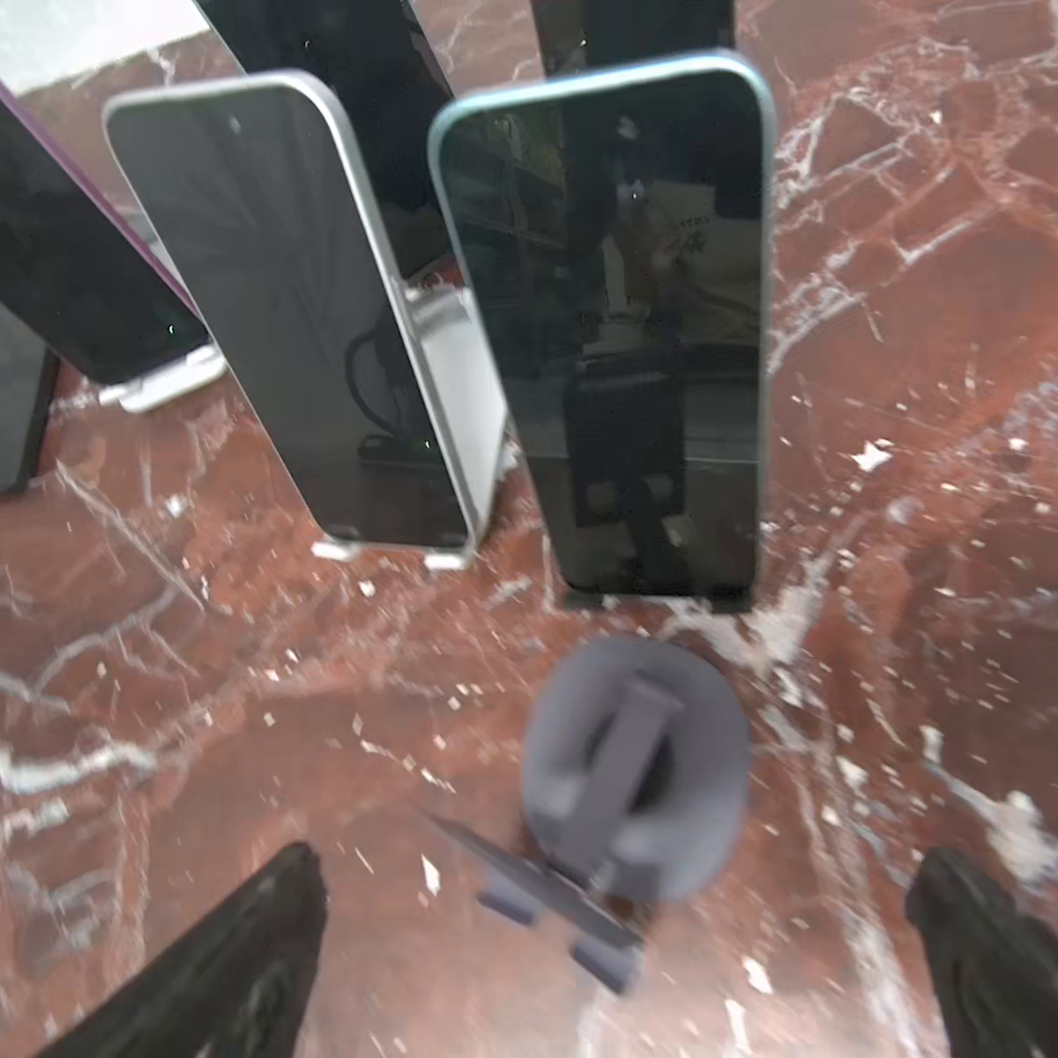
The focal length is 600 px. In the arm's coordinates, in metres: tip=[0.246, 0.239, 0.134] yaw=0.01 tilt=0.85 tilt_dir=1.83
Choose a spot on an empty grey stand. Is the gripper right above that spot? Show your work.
Empty grey stand: pixel (634, 769)
Going straight down, the gripper lands at: (699, 814)
Error right in the image ≈ -0.019 m
Error up in the image ≈ 0.014 m
Image right, in the arm's axes = (cos(yaw), sin(yaw)) = (cos(0.01), sin(0.01)) = (1.000, 0.010)
Image up, in the arm's axes = (-sin(yaw), cos(yaw)) = (-0.010, 1.000)
Move = error right * image right + error up * image up = -0.019 * (1.000, 0.010) + 0.014 * (-0.010, 1.000) = (-0.019, 0.014) m
New position = tip + move = (0.246, 0.239) + (-0.019, 0.014) = (0.227, 0.253) m
Distance to move = sqrt((-0.019)^2 + 0.014^2) = 0.024 m
Lined up (within 0.02 m)? 0.024 >= 0.02, so no
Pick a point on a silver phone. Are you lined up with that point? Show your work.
Silver phone: pixel (299, 310)
Going straight down, the gripper lands at: (699, 814)
Error right in the image ≈ -0.101 m
Error up in the image ≈ 0.136 m
Image right, in the arm's axes = (cos(yaw), sin(yaw)) = (cos(0.01), sin(0.01)) = (1.000, 0.010)
Image up, in the arm's axes = (-sin(yaw), cos(yaw)) = (-0.010, 1.000)
Move = error right * image right + error up * image up = -0.101 * (1.000, 0.010) + 0.136 * (-0.010, 1.000) = (-0.102, 0.135) m
New position = tip + move = (0.246, 0.239) + (-0.102, 0.135) = (0.144, 0.374) m
Distance to move = sqrt((-0.102)^2 + 0.135^2) = 0.169 m
Lined up (within 0.02 m)? 0.169 >= 0.02, so no
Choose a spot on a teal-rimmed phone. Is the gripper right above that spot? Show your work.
Teal-rimmed phone: pixel (638, 350)
Going straight down, the gripper lands at: (699, 814)
Error right in the image ≈ 0.003 m
Error up in the image ≈ 0.106 m
Image right, in the arm's axes = (cos(yaw), sin(yaw)) = (cos(0.01), sin(0.01)) = (1.000, 0.010)
Image up, in the arm's axes = (-sin(yaw), cos(yaw)) = (-0.010, 1.000)
Move = error right * image right + error up * image up = 0.003 * (1.000, 0.010) + 0.106 * (-0.010, 1.000) = (0.002, 0.106) m
New position = tip + move = (0.246, 0.239) + (0.002, 0.106) = (0.248, 0.345) m
Distance to move = sqrt(0.002^2 + 0.106^2) = 0.106 m
Lined up (within 0.02 m)? 0.106 >= 0.02, so no
